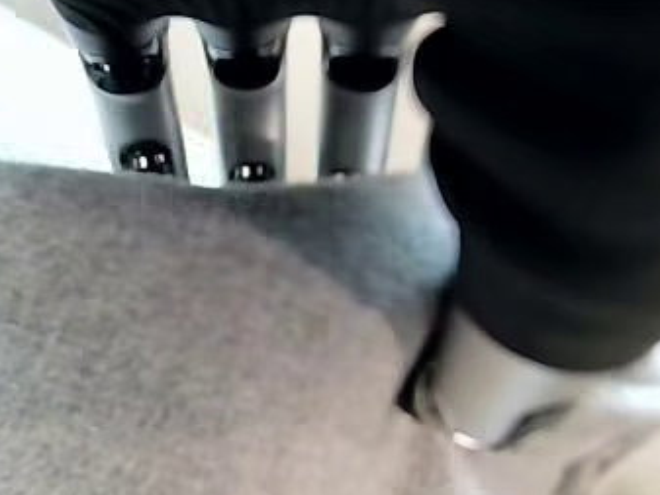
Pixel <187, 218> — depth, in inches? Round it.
4 inches

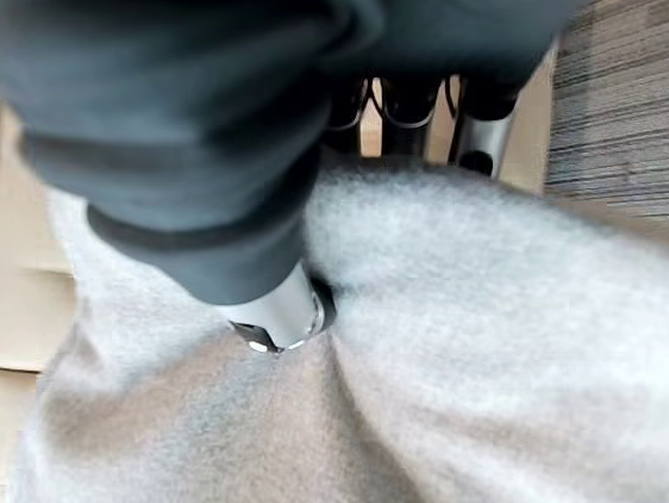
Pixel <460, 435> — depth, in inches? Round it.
4 inches

